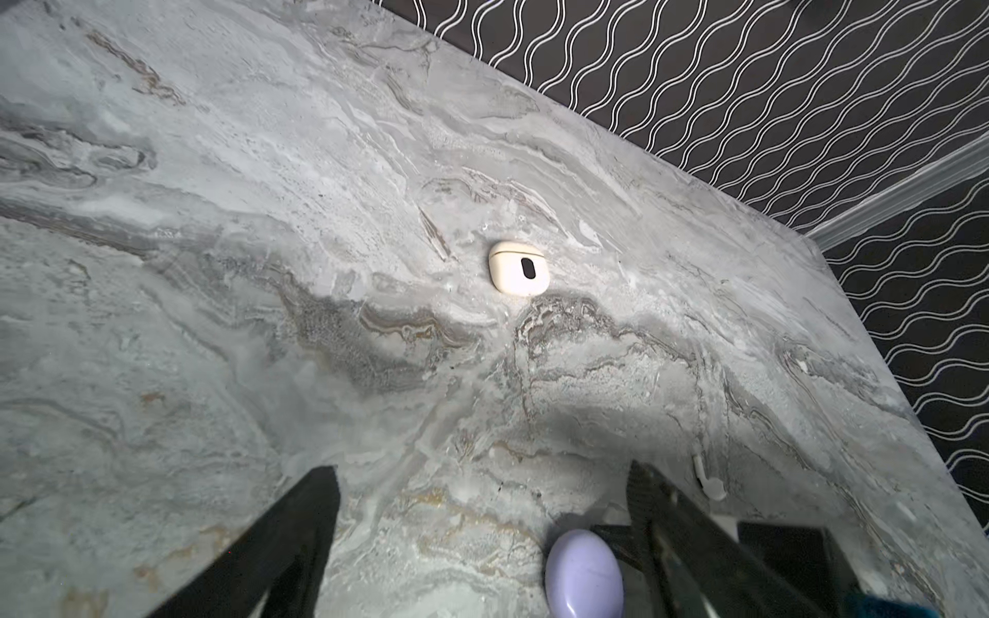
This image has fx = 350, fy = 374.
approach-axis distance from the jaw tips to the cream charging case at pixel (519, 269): 19.8 cm
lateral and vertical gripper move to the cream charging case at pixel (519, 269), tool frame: right by 3.1 cm; down by 2.5 cm
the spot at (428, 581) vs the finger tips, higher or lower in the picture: lower
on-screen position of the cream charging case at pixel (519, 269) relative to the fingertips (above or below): above
